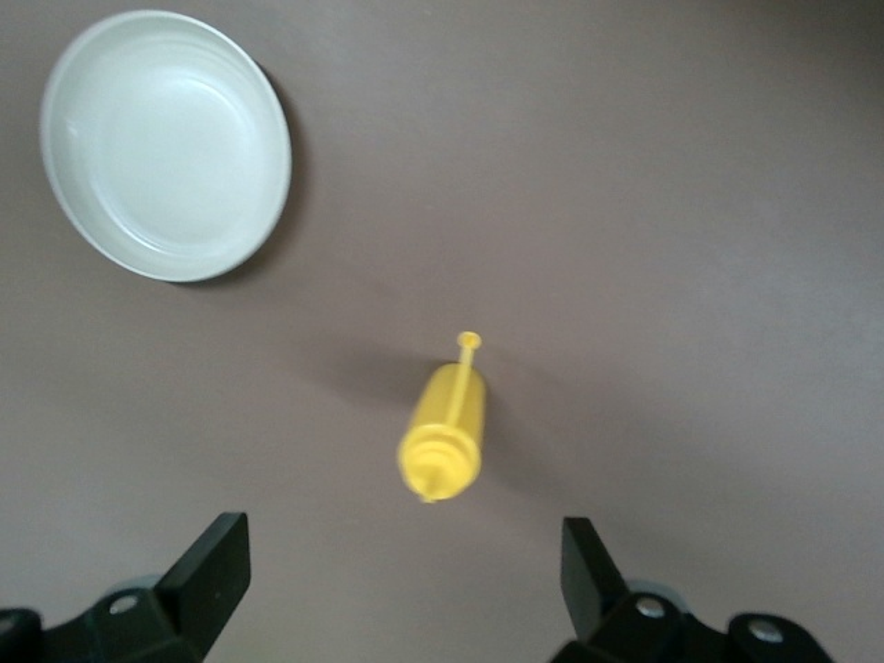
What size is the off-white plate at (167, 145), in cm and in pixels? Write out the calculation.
Actual size ≈ 20.1 cm
Opposite edges: (68, 47), (262, 242)
Size in pixels = √((262 − 68)² + (242 − 47)²) = 275 px
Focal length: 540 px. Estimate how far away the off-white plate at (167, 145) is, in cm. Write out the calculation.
Depth = focal length × actual size ÷ size in pixels = 540 × 20.1 ÷ 275 = 39.5 cm
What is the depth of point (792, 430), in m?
0.437
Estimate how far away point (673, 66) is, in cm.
38.7
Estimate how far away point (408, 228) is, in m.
0.432
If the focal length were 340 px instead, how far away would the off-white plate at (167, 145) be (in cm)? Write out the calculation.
Depth = focal length × actual size ÷ size in pixels = 340 × 20.1 ÷ 275 = 24.9 cm
